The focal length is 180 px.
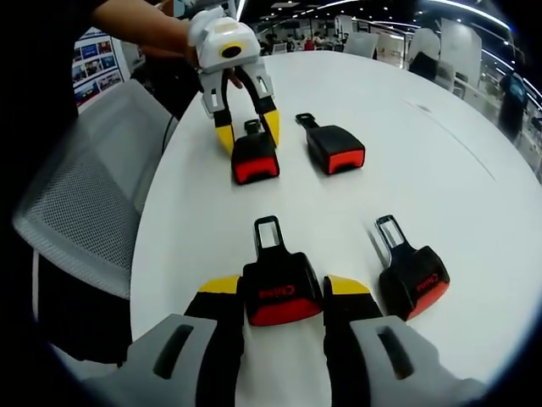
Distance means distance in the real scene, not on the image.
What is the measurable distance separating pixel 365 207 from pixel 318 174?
64 mm

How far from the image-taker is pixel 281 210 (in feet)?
0.548

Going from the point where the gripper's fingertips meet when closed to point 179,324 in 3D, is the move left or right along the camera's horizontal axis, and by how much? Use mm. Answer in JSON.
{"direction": "left", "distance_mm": 44}

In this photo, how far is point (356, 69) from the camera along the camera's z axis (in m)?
0.583

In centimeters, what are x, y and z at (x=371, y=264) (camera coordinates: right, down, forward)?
(7.5, 5.1, 12.1)

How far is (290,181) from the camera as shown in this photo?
7.48 inches

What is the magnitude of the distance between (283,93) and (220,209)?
36.1cm

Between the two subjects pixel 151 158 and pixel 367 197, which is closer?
pixel 367 197

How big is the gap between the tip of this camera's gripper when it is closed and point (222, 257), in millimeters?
55

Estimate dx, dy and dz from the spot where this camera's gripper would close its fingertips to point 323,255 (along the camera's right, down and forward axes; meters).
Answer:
(0.033, -0.018, 0.008)

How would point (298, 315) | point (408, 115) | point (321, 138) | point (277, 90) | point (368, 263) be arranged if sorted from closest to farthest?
point (298, 315) < point (368, 263) < point (321, 138) < point (408, 115) < point (277, 90)

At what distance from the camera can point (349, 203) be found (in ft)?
0.531

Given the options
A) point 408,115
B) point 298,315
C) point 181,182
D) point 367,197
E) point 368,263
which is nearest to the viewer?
point 298,315

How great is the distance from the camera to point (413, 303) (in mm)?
74

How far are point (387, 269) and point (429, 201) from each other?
0.108m

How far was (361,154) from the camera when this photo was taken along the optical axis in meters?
0.177

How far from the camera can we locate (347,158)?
6.95 inches

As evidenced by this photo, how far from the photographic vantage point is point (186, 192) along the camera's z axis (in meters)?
0.203

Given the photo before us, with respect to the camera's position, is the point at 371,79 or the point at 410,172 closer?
the point at 410,172

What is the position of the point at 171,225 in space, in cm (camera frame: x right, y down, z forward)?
(-11.6, 2.9, 17.2)

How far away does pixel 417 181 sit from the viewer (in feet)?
0.540

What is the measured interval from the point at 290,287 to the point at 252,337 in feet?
0.167

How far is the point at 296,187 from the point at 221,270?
0.355ft

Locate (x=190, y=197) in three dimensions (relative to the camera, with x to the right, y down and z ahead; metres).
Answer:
(-0.103, -0.003, 0.197)

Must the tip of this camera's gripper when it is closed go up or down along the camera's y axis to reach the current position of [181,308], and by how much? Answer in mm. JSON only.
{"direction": "down", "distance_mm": 29}

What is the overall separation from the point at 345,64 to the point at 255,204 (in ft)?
3.017

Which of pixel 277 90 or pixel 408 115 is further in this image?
pixel 277 90
